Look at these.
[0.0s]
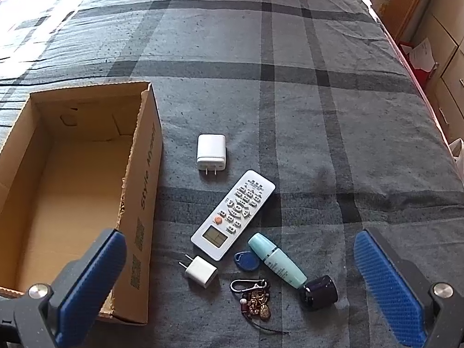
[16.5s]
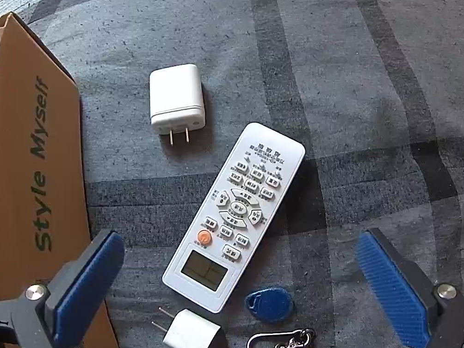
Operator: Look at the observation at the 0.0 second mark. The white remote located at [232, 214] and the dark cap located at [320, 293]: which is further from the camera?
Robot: The white remote
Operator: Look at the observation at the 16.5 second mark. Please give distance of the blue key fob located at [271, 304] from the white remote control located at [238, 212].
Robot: 6.9 cm
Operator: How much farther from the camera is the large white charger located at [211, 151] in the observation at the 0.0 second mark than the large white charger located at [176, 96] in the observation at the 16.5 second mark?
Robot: 20.6 cm
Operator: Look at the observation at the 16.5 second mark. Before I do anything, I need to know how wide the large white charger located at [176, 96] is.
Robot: 4.4 cm
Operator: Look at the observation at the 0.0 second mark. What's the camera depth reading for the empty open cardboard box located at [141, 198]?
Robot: 30.7 cm
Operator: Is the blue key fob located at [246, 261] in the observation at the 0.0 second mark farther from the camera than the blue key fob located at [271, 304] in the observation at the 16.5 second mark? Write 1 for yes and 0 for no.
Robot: 1
